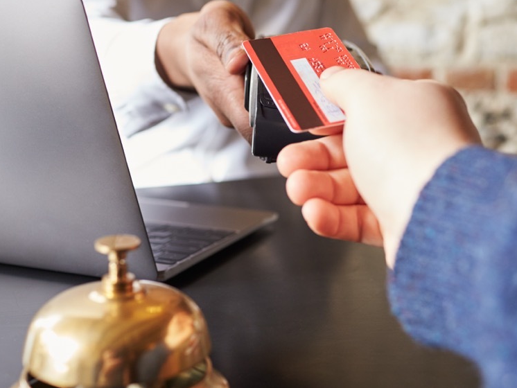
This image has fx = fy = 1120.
Of the bell plunger knob and the black magnetic stripe on card at (286, 84), which one is farther from the camera? the black magnetic stripe on card
The surface at (442, 204) and the red credit card at (300, 75): which of them is farther from the lens? the red credit card at (300, 75)
What depth does the camera see the surface at (186, 142) at, in mm? No need to be exact. 1079 mm
what depth is the surface at (12, 14) at
I need it in mm. No need to be exact. 556 mm
Camera distance of the surface at (91, 163), in mm? No need to be exact. 578 mm
